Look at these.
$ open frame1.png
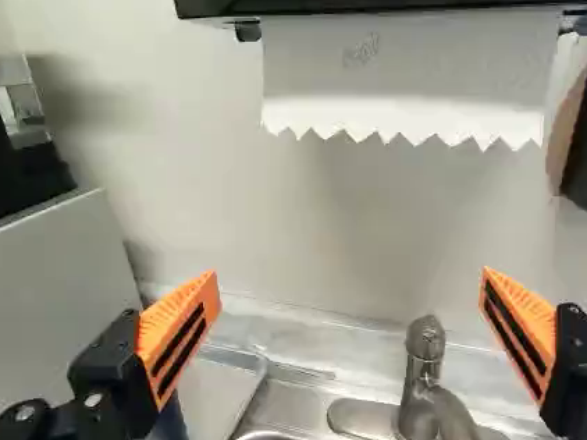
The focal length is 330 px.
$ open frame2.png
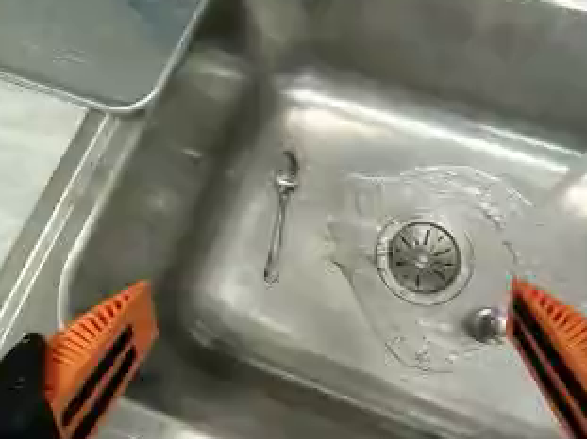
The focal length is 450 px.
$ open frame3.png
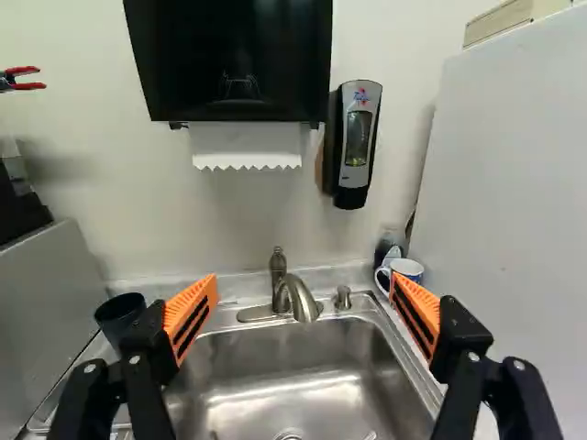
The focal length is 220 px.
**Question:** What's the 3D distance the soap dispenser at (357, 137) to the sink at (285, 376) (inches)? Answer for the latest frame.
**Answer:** 27.4 inches

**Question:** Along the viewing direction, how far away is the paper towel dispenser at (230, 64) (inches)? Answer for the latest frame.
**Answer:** 12.8 inches

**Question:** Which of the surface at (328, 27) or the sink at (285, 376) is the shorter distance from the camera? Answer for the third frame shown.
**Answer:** the surface at (328, 27)

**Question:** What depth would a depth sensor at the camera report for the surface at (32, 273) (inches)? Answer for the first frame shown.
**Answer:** 18.3 inches

